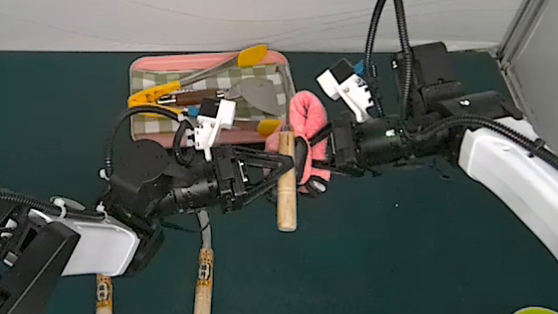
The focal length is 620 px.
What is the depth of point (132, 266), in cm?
72.8
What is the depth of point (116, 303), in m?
0.902
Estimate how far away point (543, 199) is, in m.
0.538
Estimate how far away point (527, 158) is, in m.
0.572
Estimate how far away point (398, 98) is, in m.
0.728
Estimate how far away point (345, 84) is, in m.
0.802
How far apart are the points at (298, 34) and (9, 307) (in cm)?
89.4
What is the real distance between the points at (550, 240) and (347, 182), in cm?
28.7
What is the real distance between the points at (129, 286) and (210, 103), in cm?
30.7
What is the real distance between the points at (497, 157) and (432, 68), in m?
0.154
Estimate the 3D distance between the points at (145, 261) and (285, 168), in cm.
20.9
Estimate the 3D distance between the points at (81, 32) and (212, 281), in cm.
56.1
